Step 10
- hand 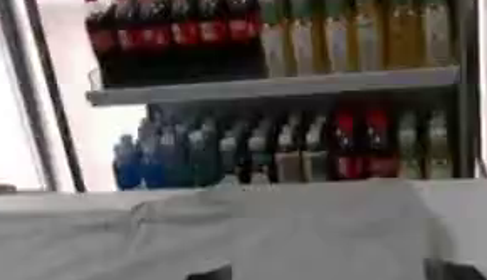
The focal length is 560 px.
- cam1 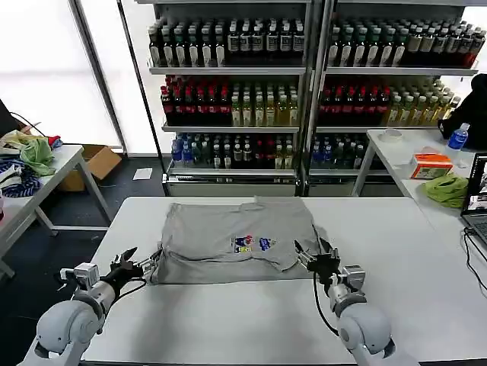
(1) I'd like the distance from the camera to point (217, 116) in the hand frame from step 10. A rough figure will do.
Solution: Depth: 5 ft.
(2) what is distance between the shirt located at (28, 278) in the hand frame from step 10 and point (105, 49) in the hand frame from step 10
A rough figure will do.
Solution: About 3 ft.
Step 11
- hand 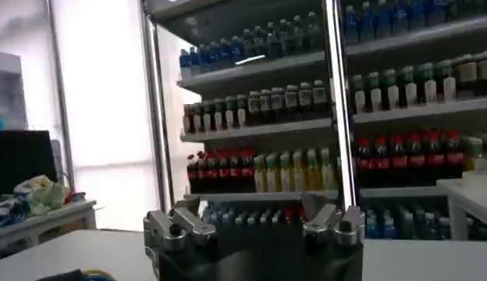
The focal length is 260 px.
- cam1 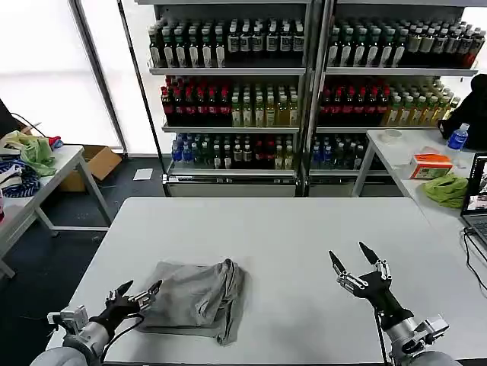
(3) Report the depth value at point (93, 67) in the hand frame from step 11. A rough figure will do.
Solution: It's 9 ft away.
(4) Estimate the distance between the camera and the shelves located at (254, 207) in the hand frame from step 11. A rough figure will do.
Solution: I'd say 5 ft.
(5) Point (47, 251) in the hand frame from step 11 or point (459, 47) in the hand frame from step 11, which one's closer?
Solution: Point (47, 251) in the hand frame from step 11, by the look of it.
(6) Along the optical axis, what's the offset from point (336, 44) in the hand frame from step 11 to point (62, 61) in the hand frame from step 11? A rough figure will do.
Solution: 6 ft more distance.
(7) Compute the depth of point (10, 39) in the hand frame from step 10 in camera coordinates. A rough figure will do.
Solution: The camera is 7 ft from point (10, 39) in the hand frame from step 10.
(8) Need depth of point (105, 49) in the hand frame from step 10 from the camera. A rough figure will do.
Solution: The camera is 5 ft from point (105, 49) in the hand frame from step 10.
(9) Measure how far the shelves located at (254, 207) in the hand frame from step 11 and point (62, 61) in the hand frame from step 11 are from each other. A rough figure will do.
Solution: Approximately 9 ft.
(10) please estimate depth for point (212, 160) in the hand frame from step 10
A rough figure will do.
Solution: Around 5 ft.
